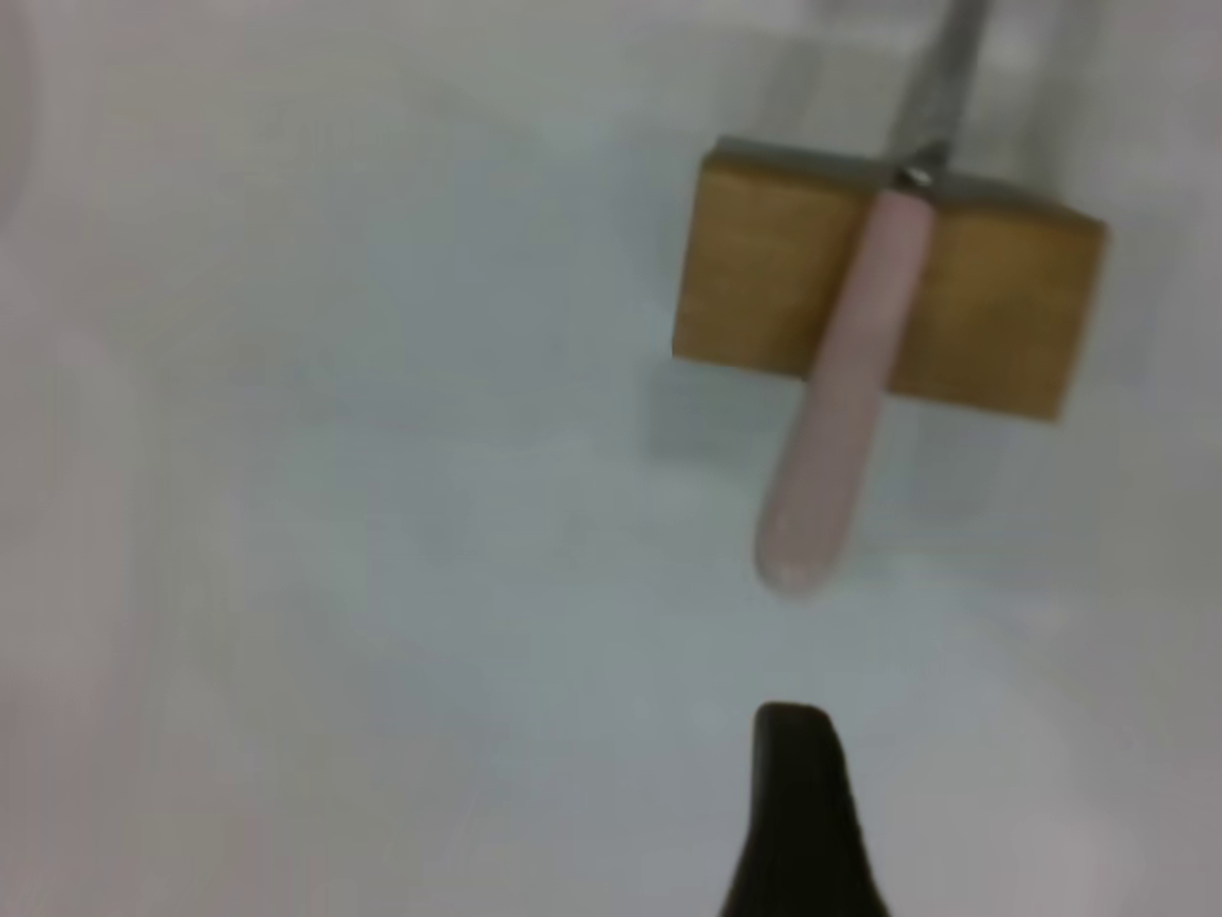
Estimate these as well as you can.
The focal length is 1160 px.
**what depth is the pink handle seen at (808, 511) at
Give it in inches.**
around 7.5 in

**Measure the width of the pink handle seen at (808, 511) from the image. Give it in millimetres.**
around 12 mm

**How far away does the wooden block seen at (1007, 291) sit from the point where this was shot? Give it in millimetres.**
around 190 mm

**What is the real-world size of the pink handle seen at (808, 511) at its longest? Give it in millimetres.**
around 67 mm

